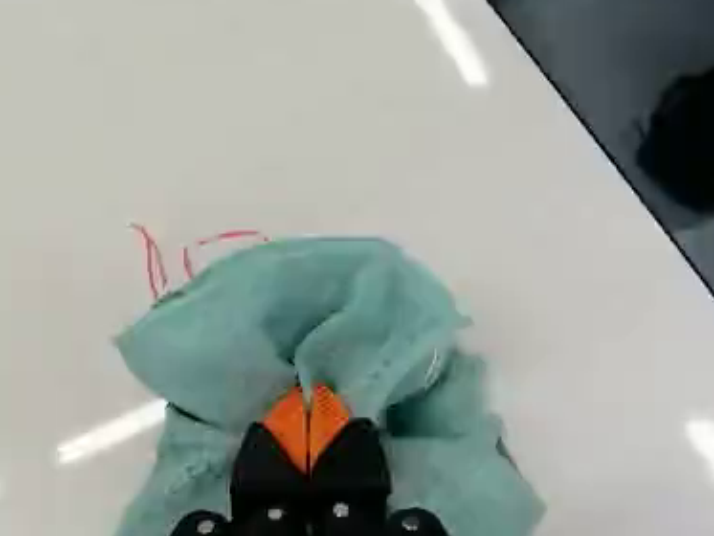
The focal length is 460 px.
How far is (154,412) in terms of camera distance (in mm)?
226

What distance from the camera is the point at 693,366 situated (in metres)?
0.216

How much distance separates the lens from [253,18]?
0.304 meters

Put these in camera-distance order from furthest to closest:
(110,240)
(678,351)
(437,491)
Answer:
(110,240) > (678,351) > (437,491)

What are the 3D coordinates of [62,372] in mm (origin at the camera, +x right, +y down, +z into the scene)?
(-167, 58, 237)

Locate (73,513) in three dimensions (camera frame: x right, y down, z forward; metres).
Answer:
(-0.149, 0.129, 0.212)

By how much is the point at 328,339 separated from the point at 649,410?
0.488 feet

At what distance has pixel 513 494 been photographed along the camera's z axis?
165mm

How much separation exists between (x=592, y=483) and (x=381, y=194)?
170 mm

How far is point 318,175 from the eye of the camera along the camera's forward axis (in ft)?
0.866

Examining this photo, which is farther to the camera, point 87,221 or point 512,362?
point 87,221

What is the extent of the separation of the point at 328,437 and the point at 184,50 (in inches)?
10.59

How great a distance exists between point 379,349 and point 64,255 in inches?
8.12

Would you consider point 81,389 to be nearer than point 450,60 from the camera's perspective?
Yes

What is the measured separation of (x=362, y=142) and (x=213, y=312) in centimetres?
14.1

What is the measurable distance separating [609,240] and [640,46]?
45.72 inches

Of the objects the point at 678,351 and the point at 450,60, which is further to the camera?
the point at 450,60

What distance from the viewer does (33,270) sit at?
0.851 feet

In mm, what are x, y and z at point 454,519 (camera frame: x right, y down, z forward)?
(34, 88, 154)

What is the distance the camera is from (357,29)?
294 mm

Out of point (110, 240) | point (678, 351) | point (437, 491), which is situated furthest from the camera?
point (110, 240)

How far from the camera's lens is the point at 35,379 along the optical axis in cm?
23.7

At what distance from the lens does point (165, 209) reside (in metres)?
0.265
